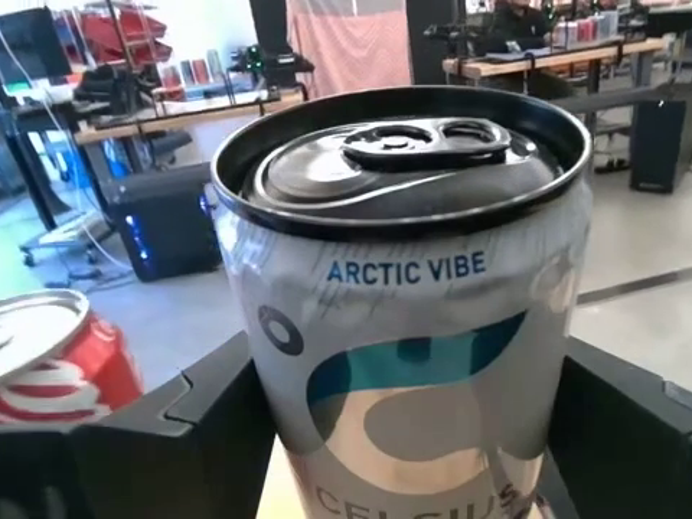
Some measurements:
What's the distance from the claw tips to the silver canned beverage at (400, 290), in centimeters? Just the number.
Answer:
5.2
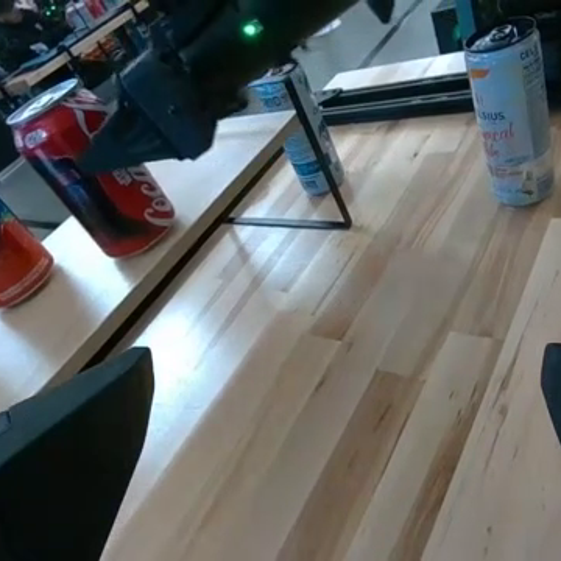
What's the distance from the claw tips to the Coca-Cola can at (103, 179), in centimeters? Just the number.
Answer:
29.7
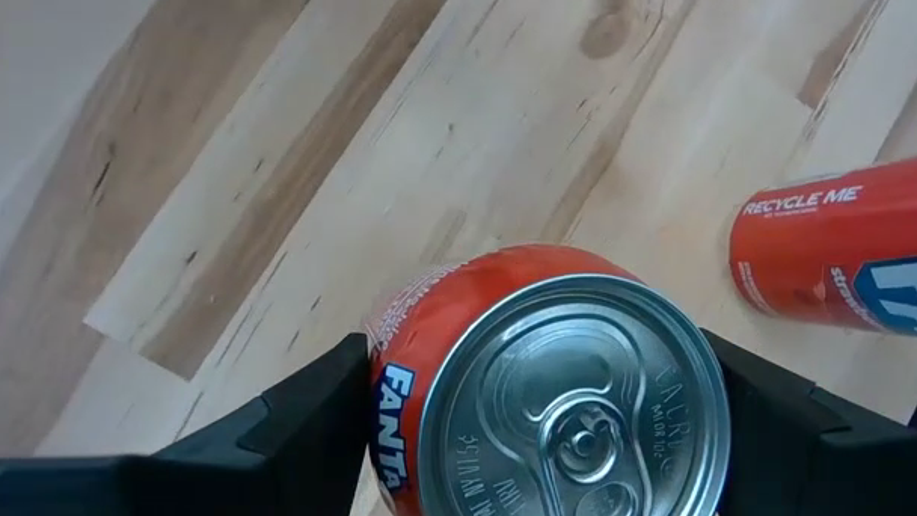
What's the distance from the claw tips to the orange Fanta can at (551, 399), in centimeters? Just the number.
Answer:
2.8
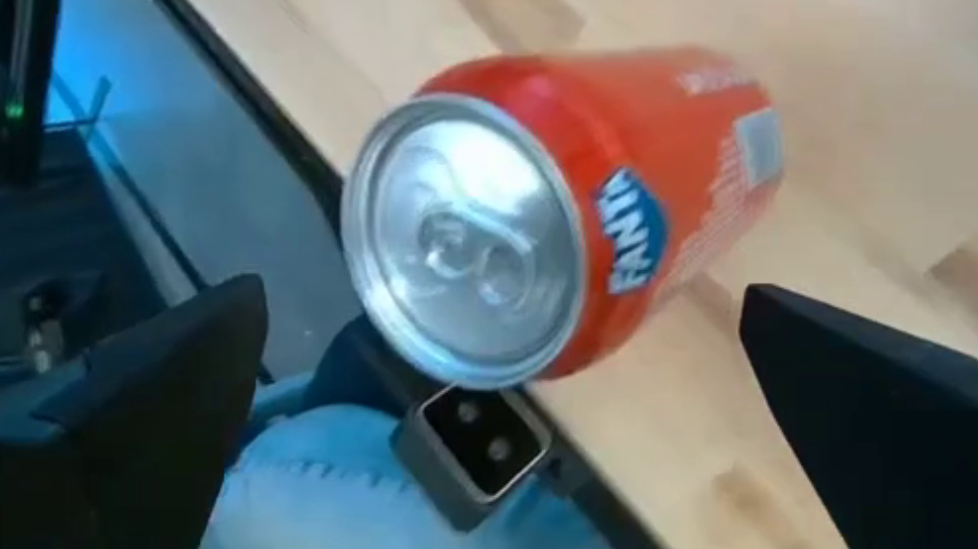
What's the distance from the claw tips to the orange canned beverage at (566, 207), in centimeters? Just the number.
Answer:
1.9
